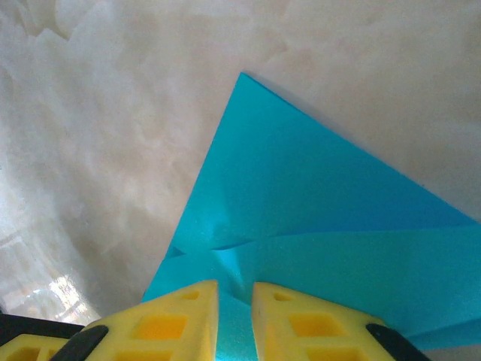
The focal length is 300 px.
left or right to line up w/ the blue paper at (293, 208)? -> Right, judging by the image.
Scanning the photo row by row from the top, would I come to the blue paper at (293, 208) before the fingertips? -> Yes.
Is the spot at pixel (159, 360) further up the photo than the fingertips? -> No.
